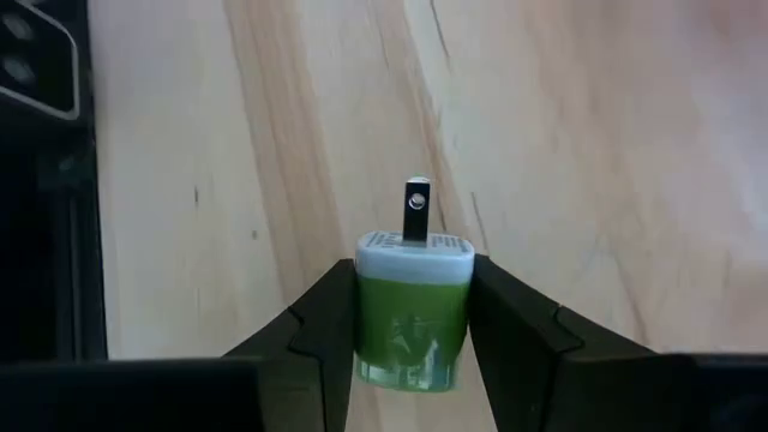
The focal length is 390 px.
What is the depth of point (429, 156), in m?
0.146
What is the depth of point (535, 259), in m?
0.134
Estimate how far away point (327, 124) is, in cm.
15.5
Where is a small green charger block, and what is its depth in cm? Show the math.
Position in the image: (414, 275)
Endpoints: (409, 390), (415, 244)
Apparent size = √((415 − 409)² + (390 − 244)²) = 146 px
Real size ≈ 3.7 cm
Distance from the camera = focal length × real size / apparent size = 390 × 3.7 / 146 = 9.9 cm
